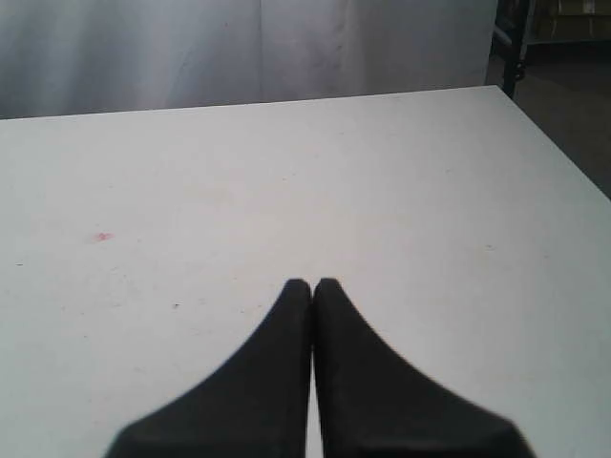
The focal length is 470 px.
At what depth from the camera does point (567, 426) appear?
0.27m

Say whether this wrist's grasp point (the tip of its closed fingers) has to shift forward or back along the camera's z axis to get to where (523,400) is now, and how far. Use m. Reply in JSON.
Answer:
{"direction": "forward", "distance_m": 0.167}

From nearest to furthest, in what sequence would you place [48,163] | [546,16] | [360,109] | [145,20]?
[48,163]
[360,109]
[145,20]
[546,16]

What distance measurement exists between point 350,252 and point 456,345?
119 millimetres

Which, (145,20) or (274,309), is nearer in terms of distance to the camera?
(274,309)

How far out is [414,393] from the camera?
66mm

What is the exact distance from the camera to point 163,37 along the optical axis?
76.9 centimetres

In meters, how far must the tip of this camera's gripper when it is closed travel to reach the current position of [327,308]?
0.03

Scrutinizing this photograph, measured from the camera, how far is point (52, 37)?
773mm

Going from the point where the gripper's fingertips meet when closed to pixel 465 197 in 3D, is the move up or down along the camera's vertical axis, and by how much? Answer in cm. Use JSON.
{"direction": "up", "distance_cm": 4.6}

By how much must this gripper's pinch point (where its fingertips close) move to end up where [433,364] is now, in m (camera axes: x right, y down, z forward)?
(0.083, 0.068, 0.190)

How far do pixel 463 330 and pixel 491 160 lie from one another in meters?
0.25

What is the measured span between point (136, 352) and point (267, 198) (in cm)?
20.0

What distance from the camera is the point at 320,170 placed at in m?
0.52

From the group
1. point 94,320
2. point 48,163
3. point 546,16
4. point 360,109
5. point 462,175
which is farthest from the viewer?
point 546,16

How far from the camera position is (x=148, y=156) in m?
0.56

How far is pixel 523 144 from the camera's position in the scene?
54.1 cm

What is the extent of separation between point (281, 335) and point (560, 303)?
1.072 ft

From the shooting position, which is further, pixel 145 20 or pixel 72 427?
pixel 145 20

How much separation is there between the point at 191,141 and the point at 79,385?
34.2cm

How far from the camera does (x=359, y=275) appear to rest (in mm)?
380

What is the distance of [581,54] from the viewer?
2684 millimetres

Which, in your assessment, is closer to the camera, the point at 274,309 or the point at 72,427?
the point at 274,309

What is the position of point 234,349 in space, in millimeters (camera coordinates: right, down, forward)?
(-49, 97, 327)

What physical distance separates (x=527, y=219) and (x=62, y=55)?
2.460 ft

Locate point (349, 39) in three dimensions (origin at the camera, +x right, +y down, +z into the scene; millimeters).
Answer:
(75, -282, 779)

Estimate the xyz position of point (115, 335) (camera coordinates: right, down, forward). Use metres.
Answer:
(-0.136, 0.091, 0.343)
